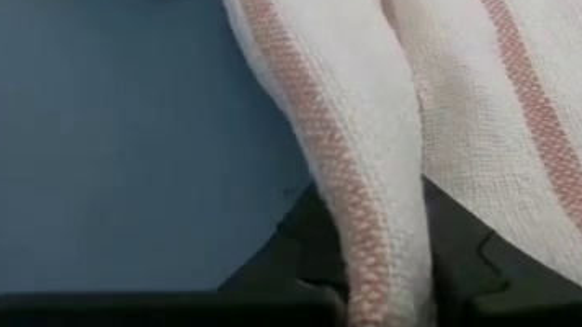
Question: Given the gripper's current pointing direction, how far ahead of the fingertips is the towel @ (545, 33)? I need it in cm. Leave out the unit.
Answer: 3.6

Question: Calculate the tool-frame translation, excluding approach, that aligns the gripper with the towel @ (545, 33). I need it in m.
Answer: 0.046 right, 0.022 up

